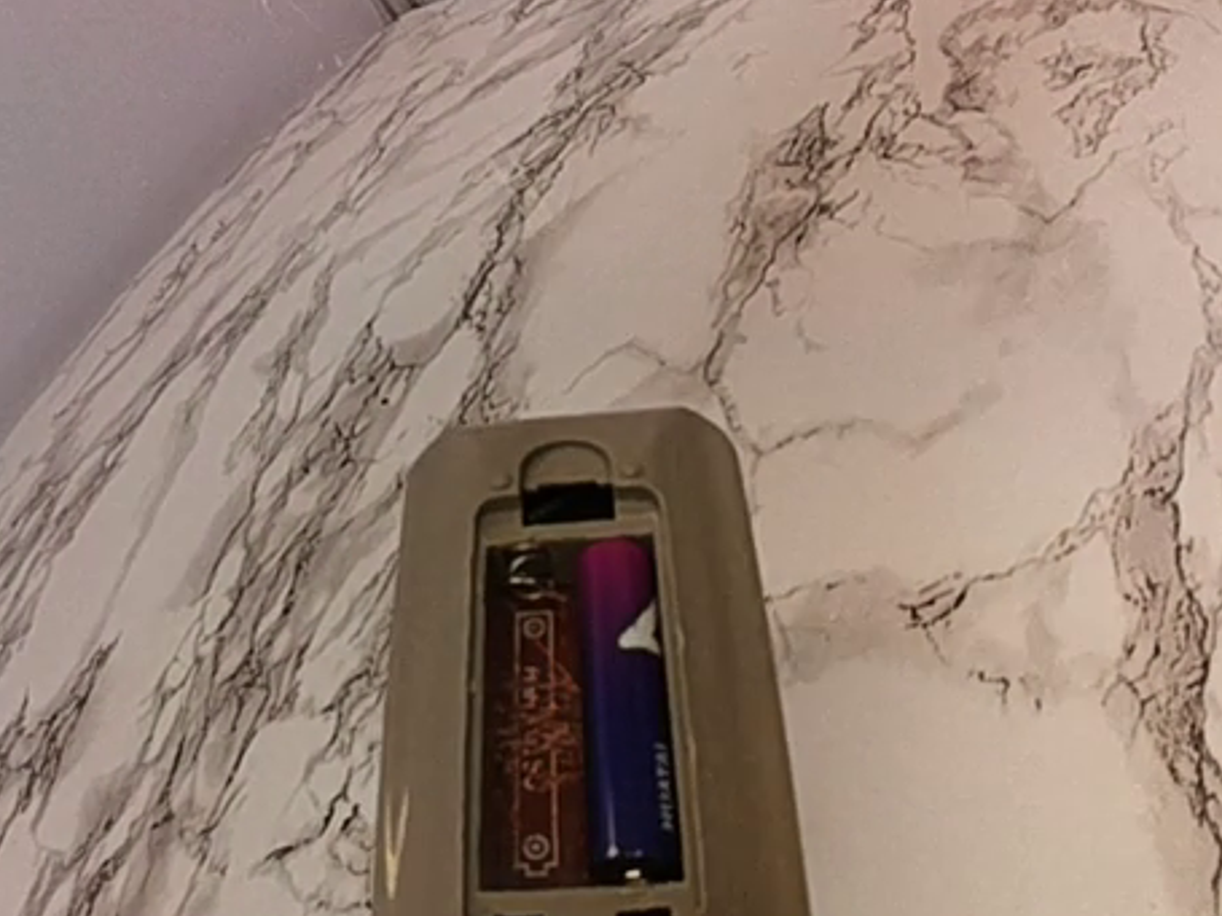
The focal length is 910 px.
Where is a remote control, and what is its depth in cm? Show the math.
Pixel: (745, 796)
Edge pixels: (380, 789), (793, 789)
Size in pixels = 793 - 380 = 413 px
True size ≈ 4.7 cm
Distance from the camera = focal length × true size / size in pixels = 910 × 4.7 / 413 = 10.4 cm
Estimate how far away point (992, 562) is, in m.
0.158
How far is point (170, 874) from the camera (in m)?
0.209
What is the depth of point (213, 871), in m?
0.203
